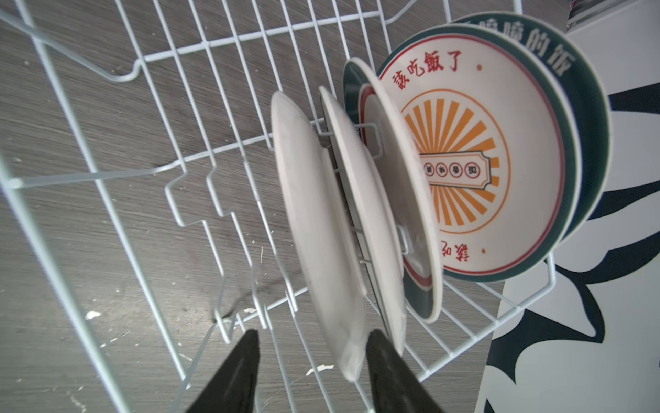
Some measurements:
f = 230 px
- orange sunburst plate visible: Y
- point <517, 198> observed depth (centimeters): 14
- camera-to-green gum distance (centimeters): Not in the image
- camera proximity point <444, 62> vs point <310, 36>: point <444, 62>
